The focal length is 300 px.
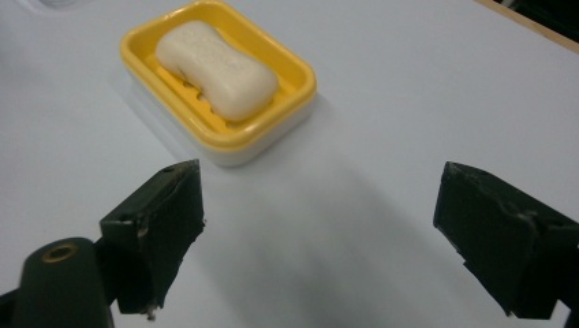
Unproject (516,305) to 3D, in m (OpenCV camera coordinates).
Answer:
(0.051, 0.032, 0.066)

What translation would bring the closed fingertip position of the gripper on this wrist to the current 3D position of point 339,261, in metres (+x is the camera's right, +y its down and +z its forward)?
(0.022, 0.053, 0.068)

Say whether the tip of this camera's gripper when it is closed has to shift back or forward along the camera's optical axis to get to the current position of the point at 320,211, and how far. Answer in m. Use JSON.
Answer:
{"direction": "forward", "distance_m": 0.083}

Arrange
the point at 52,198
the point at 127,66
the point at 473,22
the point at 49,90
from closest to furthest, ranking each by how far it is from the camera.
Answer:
the point at 52,198, the point at 127,66, the point at 49,90, the point at 473,22

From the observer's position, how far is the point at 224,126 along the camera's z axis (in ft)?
0.670

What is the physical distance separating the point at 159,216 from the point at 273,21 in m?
0.266

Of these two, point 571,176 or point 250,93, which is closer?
point 250,93

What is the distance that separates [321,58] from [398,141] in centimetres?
10.3

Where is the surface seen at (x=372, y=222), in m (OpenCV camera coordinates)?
(0.054, 0.038, 0.194)

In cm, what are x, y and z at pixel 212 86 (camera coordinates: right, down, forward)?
(-5.0, -5.0, 19.2)

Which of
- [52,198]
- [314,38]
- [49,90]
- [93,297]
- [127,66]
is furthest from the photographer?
[314,38]

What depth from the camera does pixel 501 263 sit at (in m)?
0.069

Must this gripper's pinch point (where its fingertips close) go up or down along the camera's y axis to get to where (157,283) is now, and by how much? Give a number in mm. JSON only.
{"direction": "down", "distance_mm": 21}

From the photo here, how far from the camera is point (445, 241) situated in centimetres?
19.1

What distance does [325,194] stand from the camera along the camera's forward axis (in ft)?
0.660

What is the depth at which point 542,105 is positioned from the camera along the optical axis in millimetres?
260

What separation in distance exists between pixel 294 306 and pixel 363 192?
87 millimetres

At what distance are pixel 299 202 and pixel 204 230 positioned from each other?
0.063 metres

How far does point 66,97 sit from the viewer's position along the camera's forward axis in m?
0.224

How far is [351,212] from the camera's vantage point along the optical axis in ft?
0.645

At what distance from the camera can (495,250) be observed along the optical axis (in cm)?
7.1

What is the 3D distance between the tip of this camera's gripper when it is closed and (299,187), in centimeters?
9.0

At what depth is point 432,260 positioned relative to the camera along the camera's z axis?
7.27 inches

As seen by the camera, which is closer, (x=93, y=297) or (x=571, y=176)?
(x=93, y=297)

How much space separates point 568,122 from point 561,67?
0.072 m

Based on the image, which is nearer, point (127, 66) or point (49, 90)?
point (127, 66)

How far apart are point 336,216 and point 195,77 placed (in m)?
0.132
